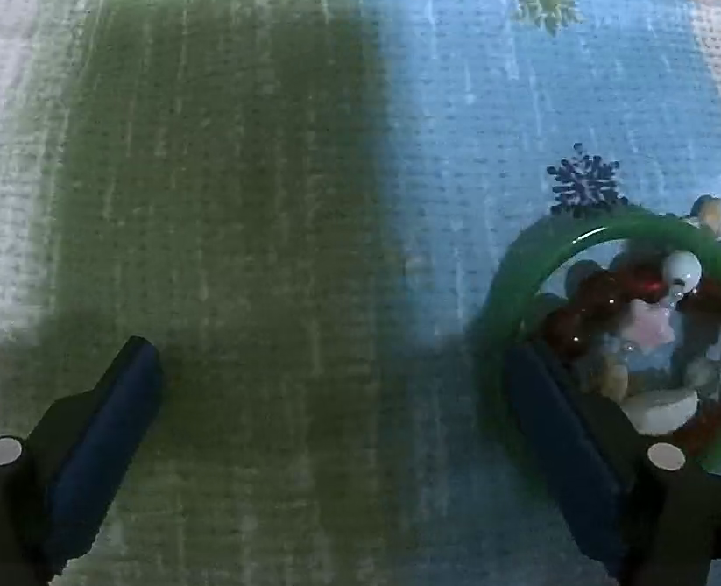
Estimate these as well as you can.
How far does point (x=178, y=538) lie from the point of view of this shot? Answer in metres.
0.108 metres
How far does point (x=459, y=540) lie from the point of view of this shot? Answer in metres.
0.115 metres
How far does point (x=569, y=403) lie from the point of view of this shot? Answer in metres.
0.092 metres
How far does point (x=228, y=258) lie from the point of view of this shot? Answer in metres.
0.123 metres
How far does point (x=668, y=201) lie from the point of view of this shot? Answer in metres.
0.134 metres
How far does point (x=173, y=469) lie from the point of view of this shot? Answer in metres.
0.112 metres
